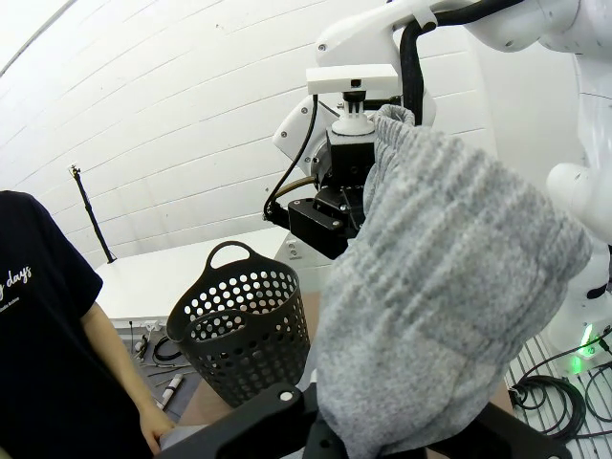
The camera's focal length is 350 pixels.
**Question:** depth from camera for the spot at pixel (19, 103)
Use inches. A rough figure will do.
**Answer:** The camera is 67 inches from the spot at pixel (19, 103).

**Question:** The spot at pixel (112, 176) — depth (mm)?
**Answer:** Roughly 1844 millimetres.

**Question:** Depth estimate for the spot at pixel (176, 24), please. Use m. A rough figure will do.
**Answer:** It's 1.45 metres away.

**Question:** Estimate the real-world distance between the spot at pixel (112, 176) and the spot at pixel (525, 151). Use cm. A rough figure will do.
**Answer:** My estimate is 226 centimetres.

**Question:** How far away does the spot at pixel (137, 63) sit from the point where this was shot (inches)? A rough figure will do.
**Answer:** Looks like 61 inches.

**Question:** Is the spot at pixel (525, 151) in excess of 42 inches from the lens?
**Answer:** Yes.

